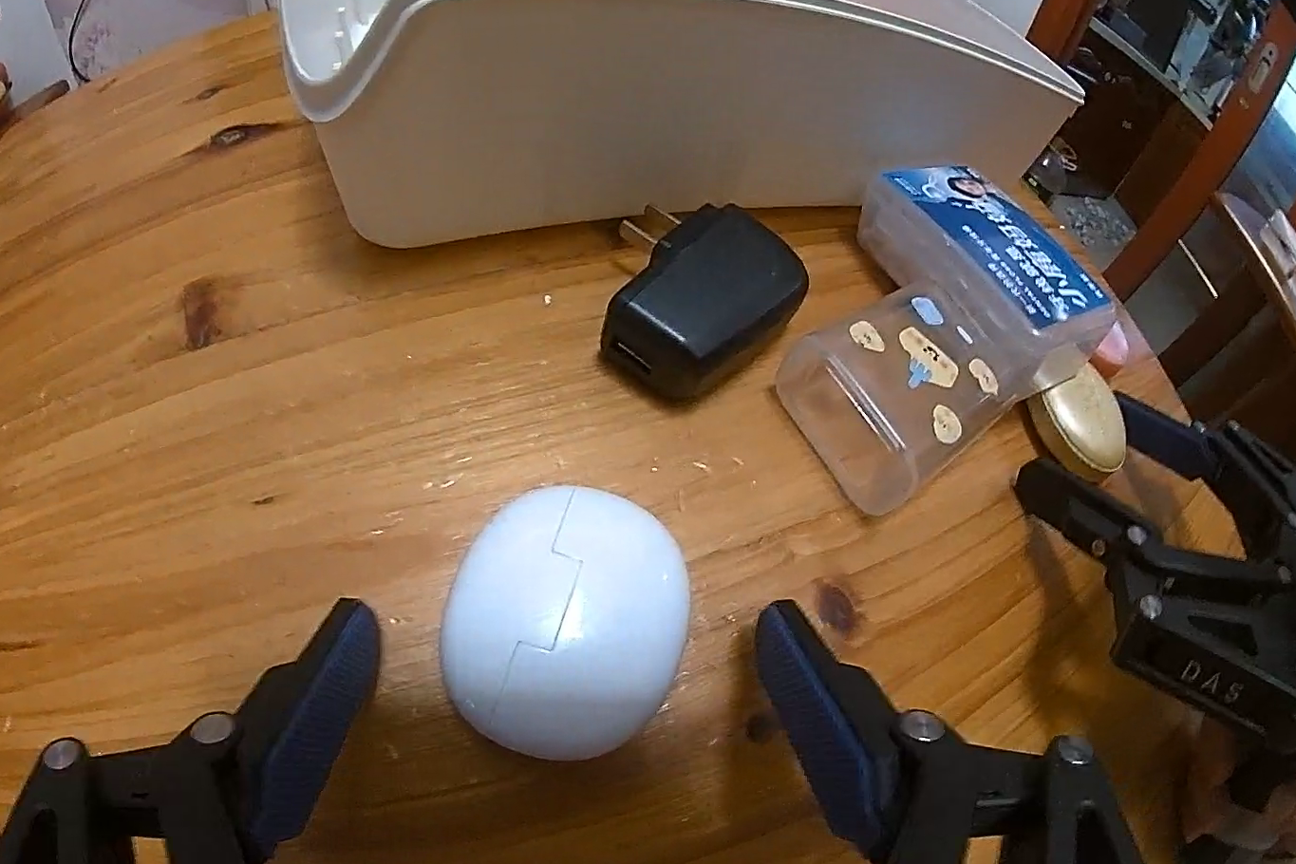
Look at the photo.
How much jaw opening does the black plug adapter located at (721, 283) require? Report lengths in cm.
The black plug adapter located at (721, 283): about 3.4 cm.
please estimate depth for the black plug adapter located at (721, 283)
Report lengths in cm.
It's roughly 13.7 cm from the lens.
